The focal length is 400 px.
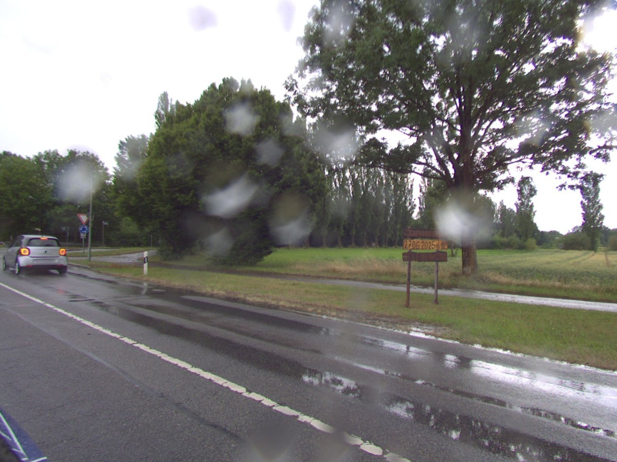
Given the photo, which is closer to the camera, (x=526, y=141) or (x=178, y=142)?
(x=526, y=141)

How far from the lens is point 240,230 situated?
21.1 metres

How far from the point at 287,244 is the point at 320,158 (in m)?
6.86

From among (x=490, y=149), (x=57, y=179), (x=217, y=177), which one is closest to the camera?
(x=490, y=149)

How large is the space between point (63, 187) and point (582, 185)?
63.1m

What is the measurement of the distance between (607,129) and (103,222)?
6428 cm

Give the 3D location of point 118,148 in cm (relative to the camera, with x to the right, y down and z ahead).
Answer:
(-1246, -527, 2652)

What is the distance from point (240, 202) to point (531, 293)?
13528mm

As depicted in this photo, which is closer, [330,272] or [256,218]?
[330,272]

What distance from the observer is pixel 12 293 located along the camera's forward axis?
10.4 m

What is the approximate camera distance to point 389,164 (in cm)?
1609

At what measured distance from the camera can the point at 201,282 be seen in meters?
13.9

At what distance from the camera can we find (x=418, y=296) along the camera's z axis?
34.4ft

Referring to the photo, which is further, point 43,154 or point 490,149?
point 43,154

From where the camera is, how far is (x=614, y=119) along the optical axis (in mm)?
11620

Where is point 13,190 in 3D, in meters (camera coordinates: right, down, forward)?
(-40.47, -5.45, 55.99)

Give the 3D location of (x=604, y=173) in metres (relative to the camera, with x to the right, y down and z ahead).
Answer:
(11.27, -2.14, 14.78)

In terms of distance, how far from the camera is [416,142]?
1954 centimetres

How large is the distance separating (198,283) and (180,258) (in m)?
14.7

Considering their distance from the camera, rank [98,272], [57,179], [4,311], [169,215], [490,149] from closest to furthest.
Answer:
[4,311] → [490,149] → [98,272] → [169,215] → [57,179]

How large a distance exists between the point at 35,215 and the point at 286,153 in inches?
2013

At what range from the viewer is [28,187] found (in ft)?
184

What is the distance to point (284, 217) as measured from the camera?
20.7m
